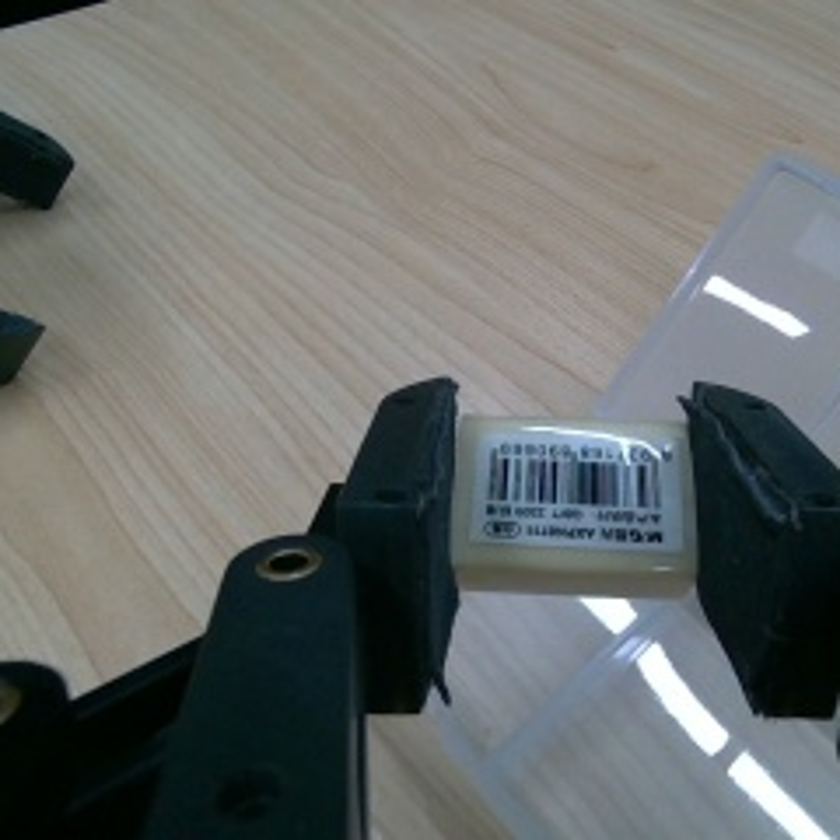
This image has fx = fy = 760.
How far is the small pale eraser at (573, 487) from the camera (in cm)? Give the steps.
True span ≈ 2.2 cm
Opposite edges: (571, 592), (575, 421)
Span in pixels = √((575 − 571)² + (592 − 421)²) = 171 px
Distance from the camera = focal length × true span ÷ span in pixels = 760 × 2.2 ÷ 171 = 9.8 cm
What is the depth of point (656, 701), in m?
0.159
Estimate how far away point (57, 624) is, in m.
0.164
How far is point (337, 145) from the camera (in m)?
0.281
